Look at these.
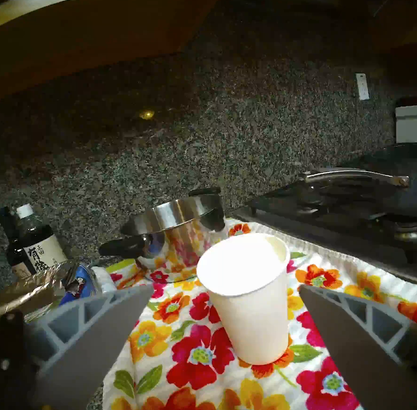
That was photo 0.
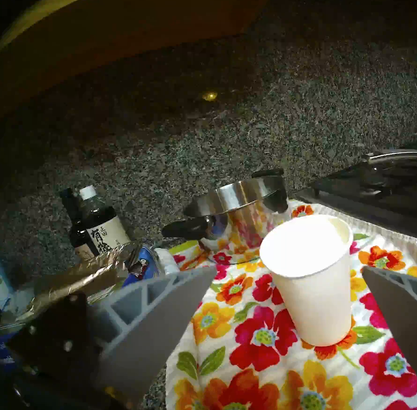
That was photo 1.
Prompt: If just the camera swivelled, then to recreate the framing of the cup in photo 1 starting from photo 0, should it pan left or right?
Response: left

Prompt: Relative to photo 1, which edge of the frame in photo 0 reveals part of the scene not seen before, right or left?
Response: right

